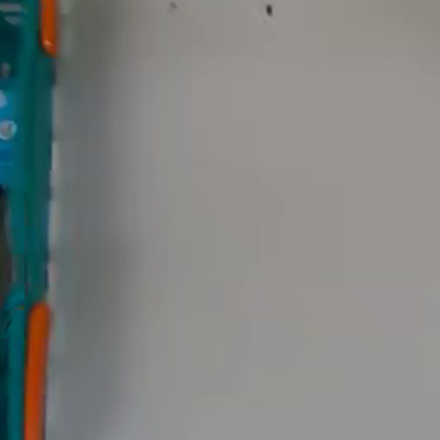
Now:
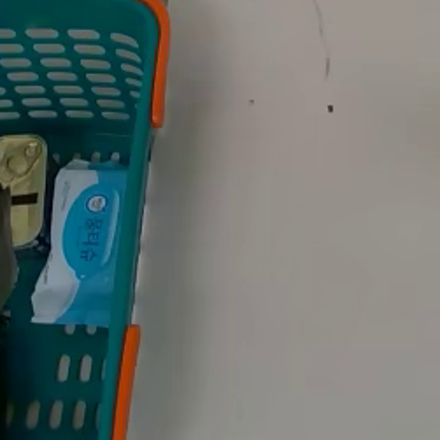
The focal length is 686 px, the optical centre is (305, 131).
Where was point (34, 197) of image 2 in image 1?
out of view
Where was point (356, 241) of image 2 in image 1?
[305, 168]
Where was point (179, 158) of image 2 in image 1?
[90, 80]
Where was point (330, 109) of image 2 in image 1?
[268, 11]
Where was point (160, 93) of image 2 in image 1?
[50, 9]
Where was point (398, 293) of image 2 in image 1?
[356, 226]
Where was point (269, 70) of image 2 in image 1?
out of view
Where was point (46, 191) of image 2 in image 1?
out of view
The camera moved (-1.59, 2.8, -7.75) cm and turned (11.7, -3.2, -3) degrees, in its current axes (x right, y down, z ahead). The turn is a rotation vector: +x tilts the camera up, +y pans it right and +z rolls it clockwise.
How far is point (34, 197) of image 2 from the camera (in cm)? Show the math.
Match in image 1: out of view, so can't triangulate
Estimated depth ≈ 56.5 cm
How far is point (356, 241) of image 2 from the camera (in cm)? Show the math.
Match in image 1: (305, 168)
Lens distortion: small
Corrected for the turn = (305, 168) rotated by (-11.7, 3.2, 3) degrees = (338, 313)
Shift in y = 313 - 241 = 72 px
Pixels from centre = 313 - 131 = 182 px
Depth = (focal length * move down - pixels from centre * move ahead) / shift = (686 * 2.8 - 182 * (-7.75)) / 72 = (1920.8 - (-1410.5)) / 72 = 3331.3 / 72 = 46.3 cm
